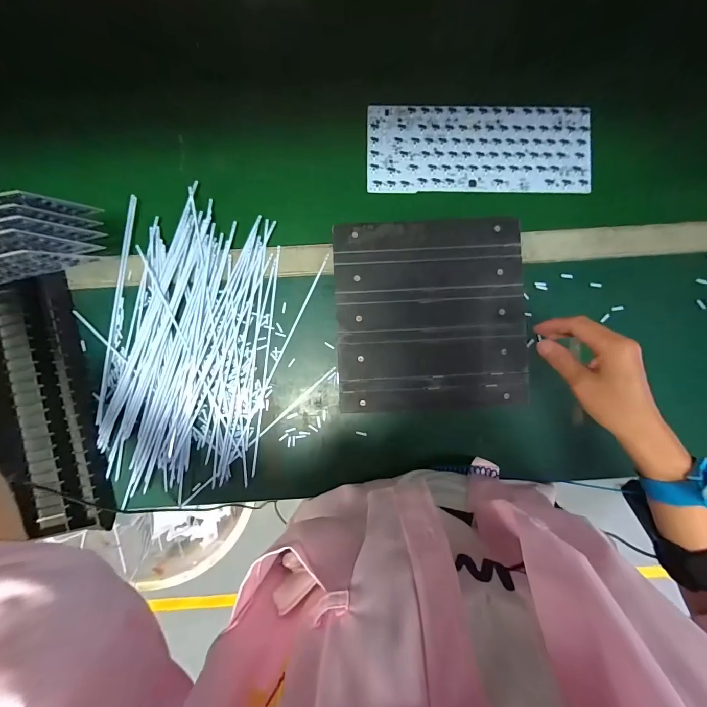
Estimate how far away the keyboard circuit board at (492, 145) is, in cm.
46.7
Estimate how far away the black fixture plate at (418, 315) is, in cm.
44.1
